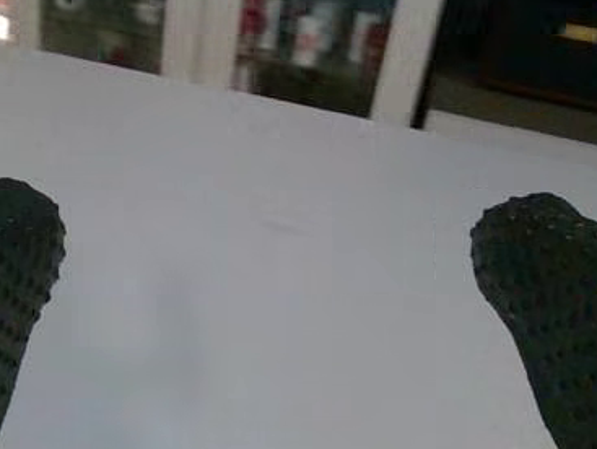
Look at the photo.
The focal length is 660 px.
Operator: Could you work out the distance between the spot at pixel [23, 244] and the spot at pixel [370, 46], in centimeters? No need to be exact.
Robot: 98
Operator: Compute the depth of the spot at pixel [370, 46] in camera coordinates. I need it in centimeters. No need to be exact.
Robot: 102
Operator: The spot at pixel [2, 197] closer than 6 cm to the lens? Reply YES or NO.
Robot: NO
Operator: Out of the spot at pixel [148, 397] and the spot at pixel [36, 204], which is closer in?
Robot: spot at pixel [36, 204]
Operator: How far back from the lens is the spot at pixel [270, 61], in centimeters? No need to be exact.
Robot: 105
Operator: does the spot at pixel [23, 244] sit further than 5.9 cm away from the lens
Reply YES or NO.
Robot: YES
